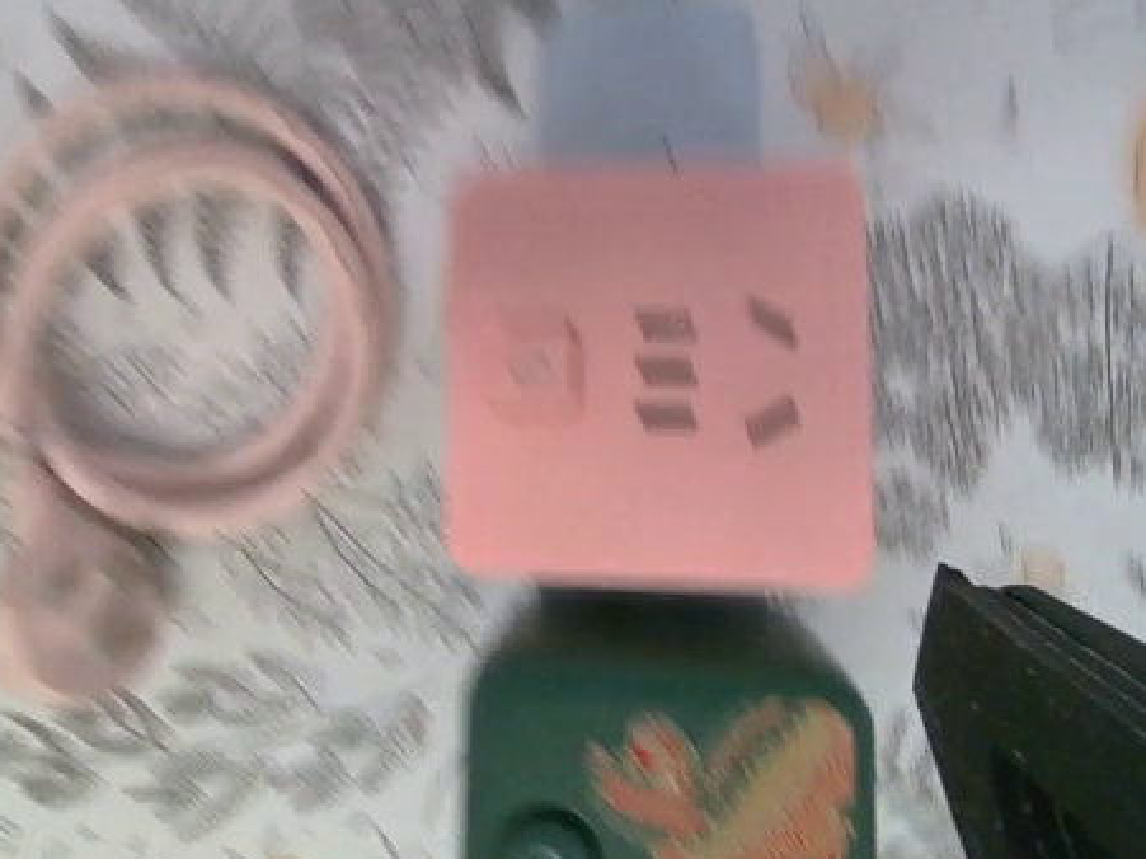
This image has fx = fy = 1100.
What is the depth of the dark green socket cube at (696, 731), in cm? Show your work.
Real size ≈ 5.5 cm
Edge pixels: (471, 731), (870, 731)
Size in the image = 870 - 471 = 399 px
Distance from the camera = focal length · real size / size in the image = 1100 · 5.5 / 399 = 15.2 cm
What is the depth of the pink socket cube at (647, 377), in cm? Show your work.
Real size ≈ 5.8 cm
Edge pixels: (448, 377), (870, 377)
Size in the image = 870 - 448 = 422 px
Distance from the camera = focal length · real size / size in the image = 1100 · 5.8 / 422 = 15.1 cm
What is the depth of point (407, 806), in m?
0.24
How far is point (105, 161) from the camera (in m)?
0.27
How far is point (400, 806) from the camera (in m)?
0.24
